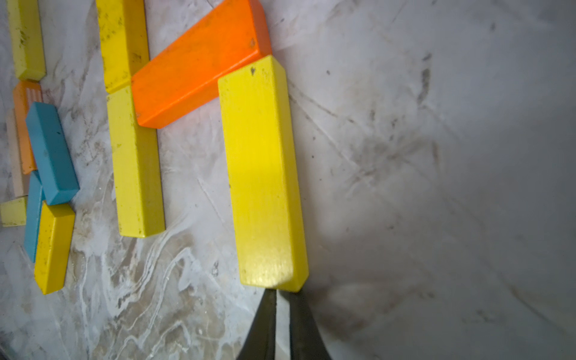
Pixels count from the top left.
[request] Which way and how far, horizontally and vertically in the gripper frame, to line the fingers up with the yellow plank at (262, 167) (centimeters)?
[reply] left: 1.0 cm / up: 5.4 cm
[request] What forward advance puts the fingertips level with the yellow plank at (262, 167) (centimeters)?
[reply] around 1.4 cm
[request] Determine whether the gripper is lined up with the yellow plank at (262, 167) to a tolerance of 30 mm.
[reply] no
